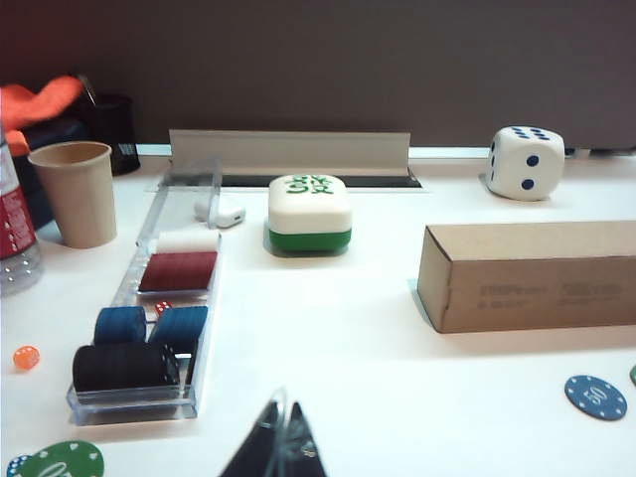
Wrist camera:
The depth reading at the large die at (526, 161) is 590 mm.
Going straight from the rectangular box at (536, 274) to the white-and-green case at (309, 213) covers 208 mm.
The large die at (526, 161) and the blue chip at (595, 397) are 359 mm apart.
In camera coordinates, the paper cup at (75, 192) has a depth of 434 mm.
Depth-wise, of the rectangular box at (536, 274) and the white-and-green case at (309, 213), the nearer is the rectangular box.
